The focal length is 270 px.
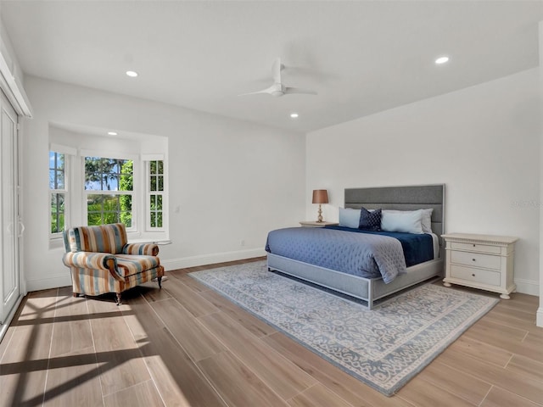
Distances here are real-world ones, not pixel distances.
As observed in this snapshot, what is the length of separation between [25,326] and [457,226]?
523 centimetres

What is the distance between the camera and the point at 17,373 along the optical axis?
71.9 inches

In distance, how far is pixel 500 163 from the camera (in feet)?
11.6

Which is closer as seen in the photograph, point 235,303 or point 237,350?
point 237,350

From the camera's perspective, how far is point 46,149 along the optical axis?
3506 millimetres

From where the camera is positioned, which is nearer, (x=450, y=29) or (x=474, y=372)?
(x=474, y=372)

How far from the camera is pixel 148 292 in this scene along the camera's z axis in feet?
11.2

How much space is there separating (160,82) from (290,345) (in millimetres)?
3531

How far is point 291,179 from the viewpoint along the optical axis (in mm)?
6168

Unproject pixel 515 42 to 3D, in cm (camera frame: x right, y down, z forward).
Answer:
(245, -161, 272)

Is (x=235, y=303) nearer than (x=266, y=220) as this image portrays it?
Yes

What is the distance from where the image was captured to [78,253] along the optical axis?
3.13 m

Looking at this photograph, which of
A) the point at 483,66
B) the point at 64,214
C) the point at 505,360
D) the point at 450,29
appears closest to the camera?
the point at 505,360

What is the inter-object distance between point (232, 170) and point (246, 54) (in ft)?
8.26

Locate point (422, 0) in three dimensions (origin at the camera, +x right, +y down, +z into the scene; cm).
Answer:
(120, -162, 216)

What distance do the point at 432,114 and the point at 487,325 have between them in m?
3.04

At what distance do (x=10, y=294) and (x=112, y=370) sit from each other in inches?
74.8

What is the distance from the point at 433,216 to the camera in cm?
415

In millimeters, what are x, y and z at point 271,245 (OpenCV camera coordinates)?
(7, 656, 4230)

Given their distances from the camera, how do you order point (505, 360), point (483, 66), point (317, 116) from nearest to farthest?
point (505, 360) < point (483, 66) < point (317, 116)

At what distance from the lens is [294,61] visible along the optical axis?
3.05 metres

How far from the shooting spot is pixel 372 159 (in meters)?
5.04

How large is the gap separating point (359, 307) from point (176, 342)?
6.06ft
